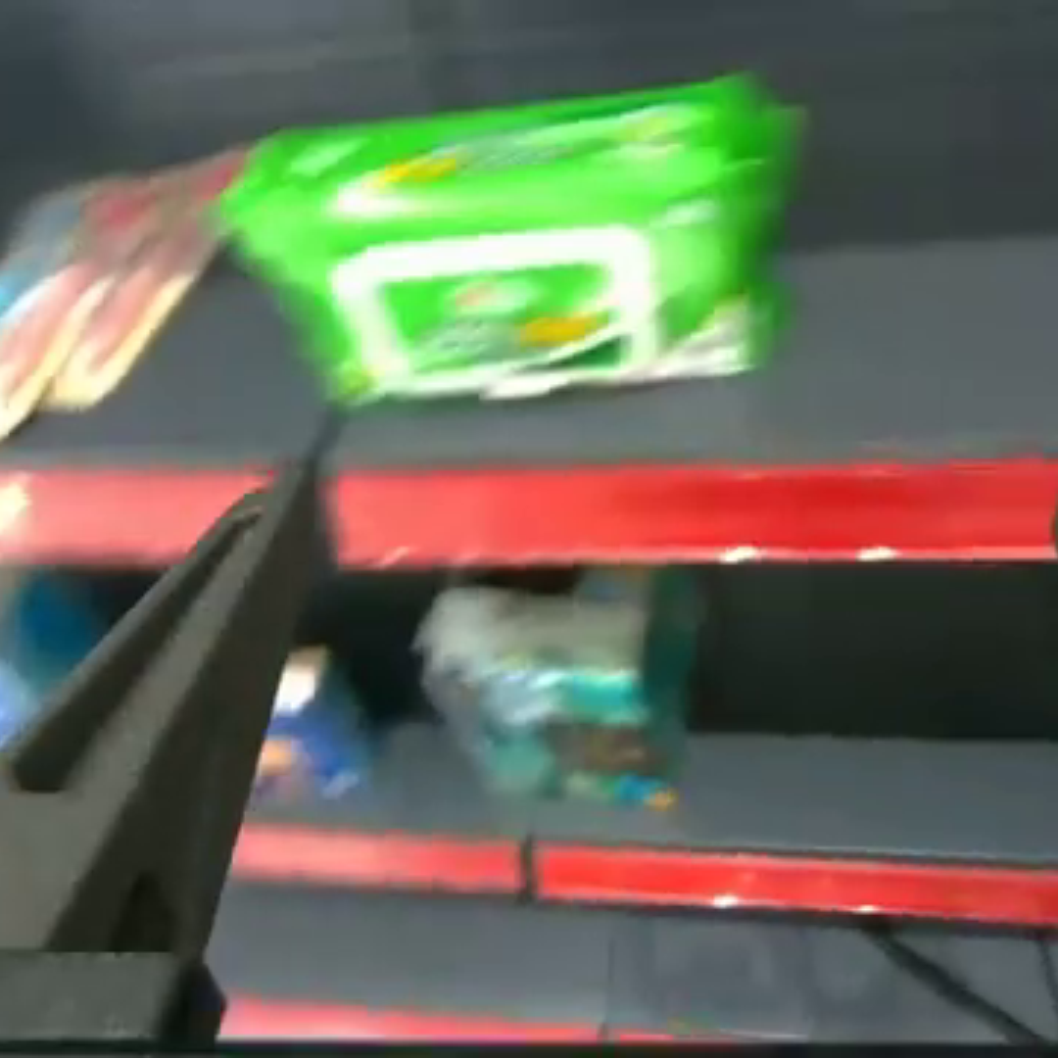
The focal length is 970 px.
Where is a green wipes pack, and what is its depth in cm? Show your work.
Location: (512, 251)
Endpoints: (271, 282), (773, 220)
Size in pixels = √((773 - 271)² + (282 - 220)²) = 506 px
Actual size ≈ 19.2 cm
Depth = focal length × actual size / size in pixels = 970 × 19.2 / 506 = 36.8 cm
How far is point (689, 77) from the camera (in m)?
0.554
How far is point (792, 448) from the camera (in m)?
0.367
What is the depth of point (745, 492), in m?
0.371
